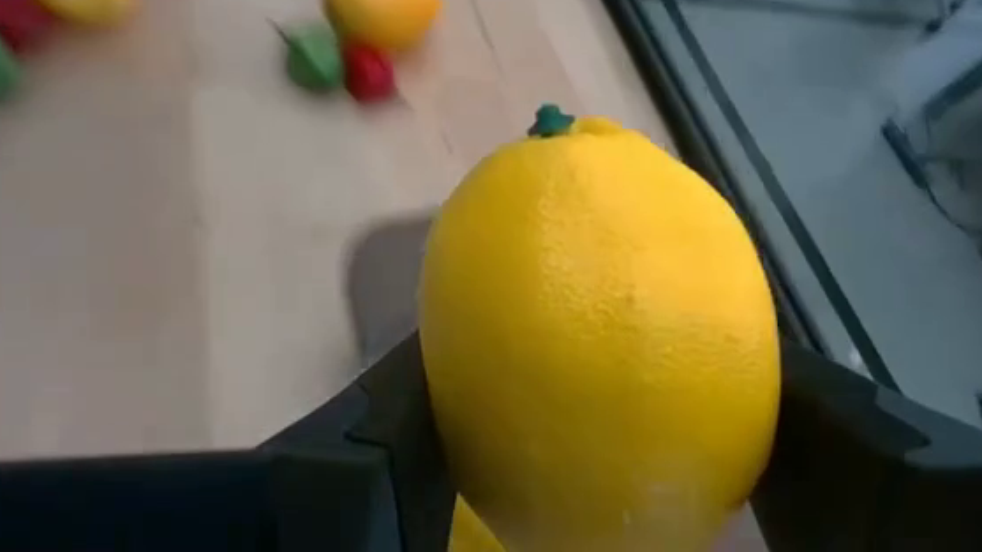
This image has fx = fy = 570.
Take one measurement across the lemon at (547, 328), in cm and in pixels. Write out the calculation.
Physical size ≈ 4.8 cm
Edges: (420, 328), (776, 328)
Apparent size = 776 − 420 = 356 px
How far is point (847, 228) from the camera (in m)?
1.756
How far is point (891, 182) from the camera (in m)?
1.973
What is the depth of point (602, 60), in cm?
42.1
